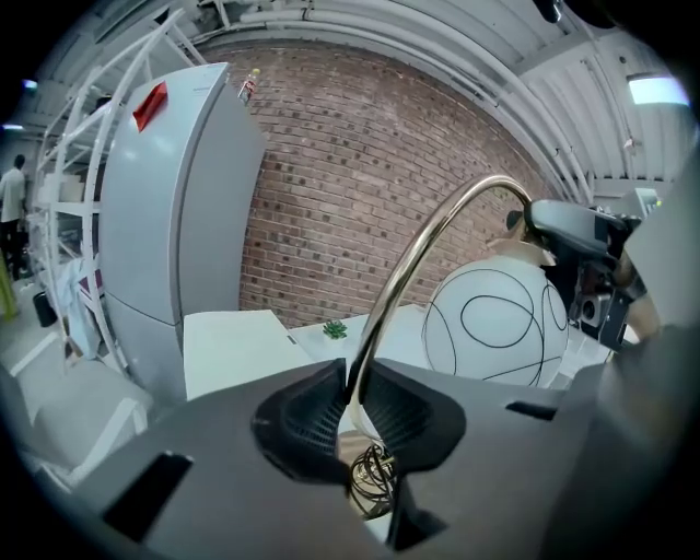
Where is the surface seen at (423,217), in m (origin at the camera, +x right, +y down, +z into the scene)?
(0.483, -0.415, 1.016)

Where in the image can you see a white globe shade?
[498, 323]

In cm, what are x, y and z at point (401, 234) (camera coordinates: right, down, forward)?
(32.8, -29.0, 103.1)

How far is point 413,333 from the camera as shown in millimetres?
725

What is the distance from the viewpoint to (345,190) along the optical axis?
90.7cm

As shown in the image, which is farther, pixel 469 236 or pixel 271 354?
pixel 469 236

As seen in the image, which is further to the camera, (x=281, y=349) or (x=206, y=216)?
(x=206, y=216)

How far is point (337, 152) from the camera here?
83.4 cm

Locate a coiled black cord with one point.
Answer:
(373,475)

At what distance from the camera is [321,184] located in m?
0.877

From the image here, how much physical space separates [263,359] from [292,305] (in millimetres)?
794

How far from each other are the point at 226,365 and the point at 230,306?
75.6 centimetres

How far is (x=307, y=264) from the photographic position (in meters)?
1.000

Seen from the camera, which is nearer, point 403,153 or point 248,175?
point 248,175

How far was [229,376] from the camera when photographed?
0.225m

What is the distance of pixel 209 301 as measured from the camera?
0.604 meters

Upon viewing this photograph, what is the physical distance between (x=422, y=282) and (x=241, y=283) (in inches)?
49.45

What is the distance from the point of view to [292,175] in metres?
0.838

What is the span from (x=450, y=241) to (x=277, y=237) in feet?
3.864
